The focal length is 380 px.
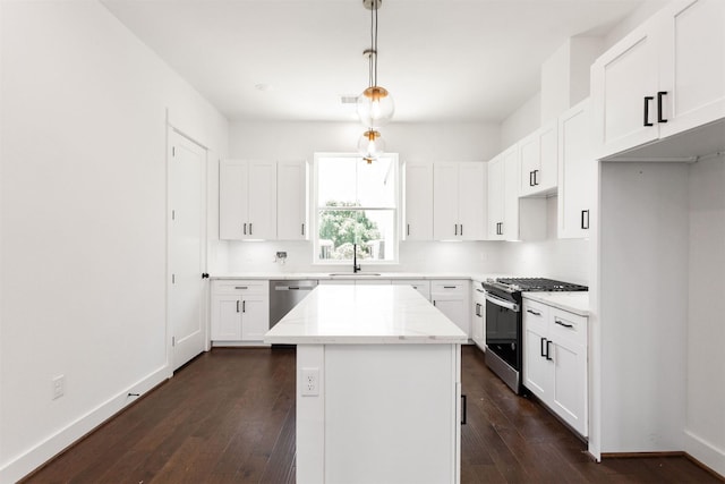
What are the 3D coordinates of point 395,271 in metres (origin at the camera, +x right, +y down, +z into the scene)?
(0.48, 0.42, 5.42)

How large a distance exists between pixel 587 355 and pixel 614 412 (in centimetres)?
36

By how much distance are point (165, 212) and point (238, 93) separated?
1674 millimetres

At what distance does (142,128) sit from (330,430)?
3.02m

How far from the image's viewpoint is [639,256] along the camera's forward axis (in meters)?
2.36

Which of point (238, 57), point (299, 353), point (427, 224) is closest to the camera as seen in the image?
point (299, 353)

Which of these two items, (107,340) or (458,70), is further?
(458,70)

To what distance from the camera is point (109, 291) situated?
2.86 meters

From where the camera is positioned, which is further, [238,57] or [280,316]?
[280,316]

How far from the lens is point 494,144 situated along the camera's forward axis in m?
5.44

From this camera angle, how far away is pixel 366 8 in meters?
2.77

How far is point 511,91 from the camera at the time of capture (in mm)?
4293

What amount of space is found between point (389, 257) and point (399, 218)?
23.4 inches

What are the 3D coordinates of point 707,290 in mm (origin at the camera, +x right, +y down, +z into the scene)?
(2038, 288, 2240)

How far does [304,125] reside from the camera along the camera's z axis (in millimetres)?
5406

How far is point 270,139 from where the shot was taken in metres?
5.41

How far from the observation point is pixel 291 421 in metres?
2.81

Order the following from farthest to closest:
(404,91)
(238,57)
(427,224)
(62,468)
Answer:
1. (427,224)
2. (404,91)
3. (238,57)
4. (62,468)

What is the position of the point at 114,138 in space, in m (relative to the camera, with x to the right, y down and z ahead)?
(-1.92, -0.80, 2.95)

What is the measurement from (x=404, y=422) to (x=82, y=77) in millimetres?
3011

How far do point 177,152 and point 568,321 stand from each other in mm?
3906

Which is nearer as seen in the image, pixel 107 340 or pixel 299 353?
pixel 299 353

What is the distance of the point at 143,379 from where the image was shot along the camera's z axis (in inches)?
130
